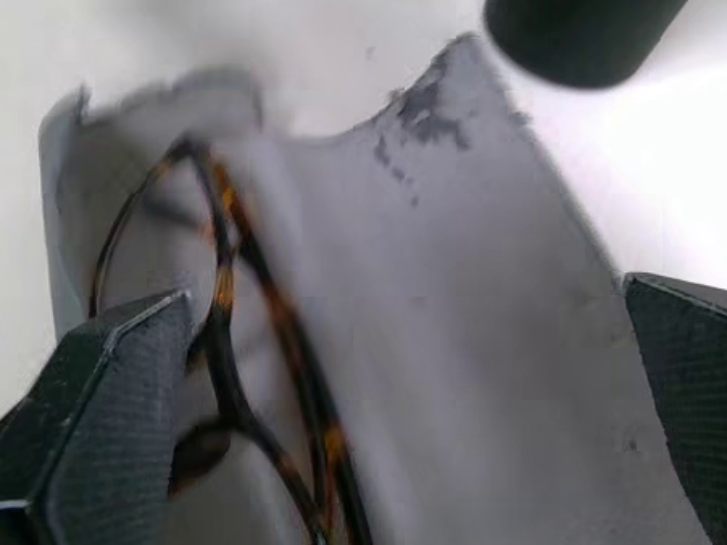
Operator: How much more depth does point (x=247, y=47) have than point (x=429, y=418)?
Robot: approximately 62 mm
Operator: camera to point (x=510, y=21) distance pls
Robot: approximately 203 mm
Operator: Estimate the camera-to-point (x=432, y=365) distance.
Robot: approximately 152 mm
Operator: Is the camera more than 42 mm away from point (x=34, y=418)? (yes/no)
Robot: yes
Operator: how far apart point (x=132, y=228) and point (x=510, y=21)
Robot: approximately 132 mm
